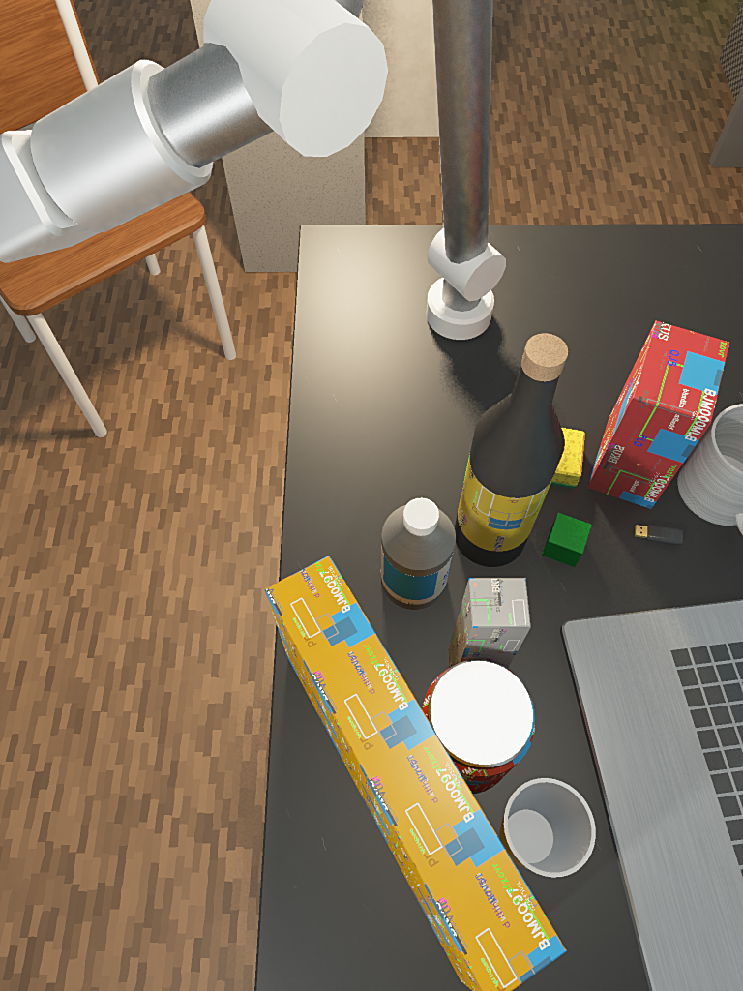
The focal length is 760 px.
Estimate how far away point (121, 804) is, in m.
1.46
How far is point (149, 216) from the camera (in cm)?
157.0
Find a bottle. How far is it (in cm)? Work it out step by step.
Position in the image: (513, 460)
Edge pixels: (474, 433), (556, 466)
Span in pixels = sqrt((556 - 474)**2 + (466 - 433)**2) = 88 px
Physical span ~ 7.3 cm
Depth = focal length * physical span / span in pixels = 760 * 7.3 / 88 = 63.0 cm
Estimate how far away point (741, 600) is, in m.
0.75
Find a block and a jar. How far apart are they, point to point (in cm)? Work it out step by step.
Block: at (567, 540), depth ~ 76.0 cm
Jar: at (481, 720), depth ~ 58.3 cm
Offset in the image plane ~ 16.9 cm
Depth offset = 76.0 - 58.3 = 17.7 cm
Straight-line distance = sqrt(offset in the image plane**2 + depth offset**2) = sqrt(16.9**2 + 17.7**2) = 24.5 cm
